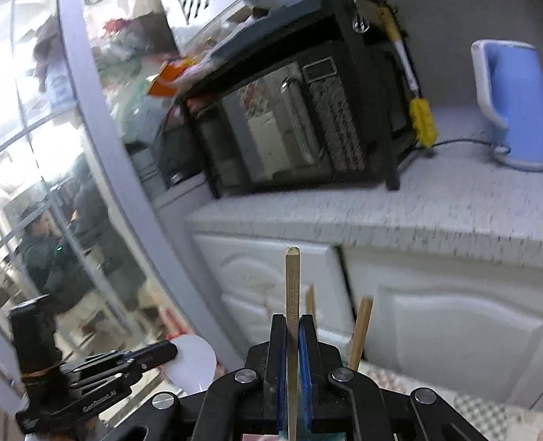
**Question:** Estimate depth: the spot at pixel (x=194, y=329).
1: 0.507 meters
2: 0.332 meters
3: 0.775 meters
**Answer:** 3: 0.775 meters

**Question:** Tell me the distance between the camera and the spot at pixel (x=189, y=344).
1: 0.477 meters
2: 0.228 meters
3: 0.109 meters
**Answer:** 2: 0.228 meters

**Question:** Give the depth of the spot at pixel (x=251, y=78) relative to the camera.
1: 0.048 meters
2: 0.220 meters
3: 0.103 meters
4: 0.470 meters
**Answer:** 4: 0.470 meters

**Question:** Distance, the spot at pixel (x=194, y=329) to the spot at pixel (x=181, y=288)?
1: 0.729 meters
2: 0.154 meters
3: 0.434 meters
4: 0.258 meters
**Answer:** 2: 0.154 meters

**Question:** Camera-to-spot at pixel (x=291, y=344) range?
1: 0.215 meters
2: 0.106 meters
**Answer:** 2: 0.106 meters

**Question:** Which is the more faraway one, the spot at pixel (x=277, y=204) or the spot at pixel (x=181, y=288)?
1: the spot at pixel (x=181, y=288)
2: the spot at pixel (x=277, y=204)
**Answer:** 1: the spot at pixel (x=181, y=288)

**Question:** The spot at pixel (x=251, y=78) is how far from the spot at pixel (x=291, y=344)?
1: 0.290 meters
2: 0.497 meters
**Answer:** 2: 0.497 meters

**Question:** The spot at pixel (x=189, y=344) from the spot at pixel (x=234, y=386), distance?
1: 0.187 meters
2: 0.108 meters
3: 0.324 meters
**Answer:** 1: 0.187 meters

